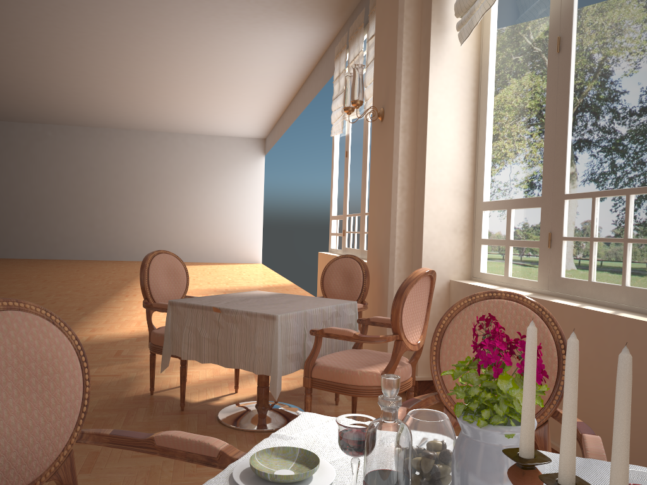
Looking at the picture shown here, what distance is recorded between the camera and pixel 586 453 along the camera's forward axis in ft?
4.07

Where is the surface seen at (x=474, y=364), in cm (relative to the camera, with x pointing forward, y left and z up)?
(75, -20, -15)

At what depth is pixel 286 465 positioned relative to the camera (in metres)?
0.96

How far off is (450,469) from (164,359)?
2.57 meters

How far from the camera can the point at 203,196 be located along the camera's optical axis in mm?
17575

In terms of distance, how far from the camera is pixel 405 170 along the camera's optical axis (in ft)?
12.4

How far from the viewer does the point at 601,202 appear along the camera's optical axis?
8.30 feet

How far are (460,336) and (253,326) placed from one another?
4.56 ft

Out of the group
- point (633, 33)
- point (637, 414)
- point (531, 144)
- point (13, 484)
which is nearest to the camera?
point (13, 484)

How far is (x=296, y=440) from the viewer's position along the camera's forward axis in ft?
3.60

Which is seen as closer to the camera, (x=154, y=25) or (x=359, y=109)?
(x=359, y=109)

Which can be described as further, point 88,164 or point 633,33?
point 88,164

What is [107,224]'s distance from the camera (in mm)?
17010

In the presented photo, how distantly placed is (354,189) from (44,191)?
1319 cm

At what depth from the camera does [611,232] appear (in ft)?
8.09

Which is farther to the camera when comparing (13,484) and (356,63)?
(356,63)

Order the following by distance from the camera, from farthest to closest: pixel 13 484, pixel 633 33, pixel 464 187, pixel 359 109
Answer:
pixel 359 109, pixel 464 187, pixel 633 33, pixel 13 484

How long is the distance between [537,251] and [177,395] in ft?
7.78

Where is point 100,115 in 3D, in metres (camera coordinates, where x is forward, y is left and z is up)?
(15.03, 5.97, 3.58)

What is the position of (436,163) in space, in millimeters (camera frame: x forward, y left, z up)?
(3647, -734, 561)

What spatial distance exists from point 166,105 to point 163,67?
3.30m

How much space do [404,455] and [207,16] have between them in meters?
7.99

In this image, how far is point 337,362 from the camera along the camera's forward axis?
2833 mm
